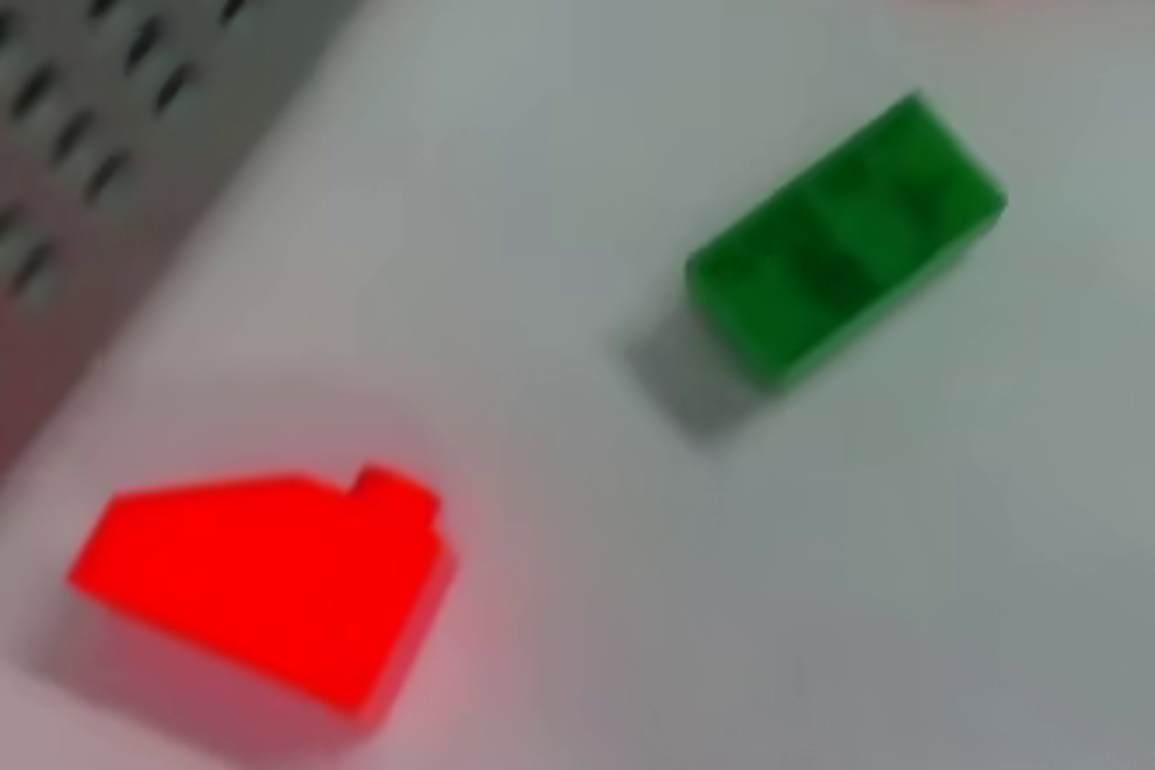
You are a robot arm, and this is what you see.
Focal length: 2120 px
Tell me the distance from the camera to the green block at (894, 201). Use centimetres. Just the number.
22.5
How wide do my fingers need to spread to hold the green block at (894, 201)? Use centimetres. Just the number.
1.6
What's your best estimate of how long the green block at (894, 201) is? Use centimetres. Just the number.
3.2
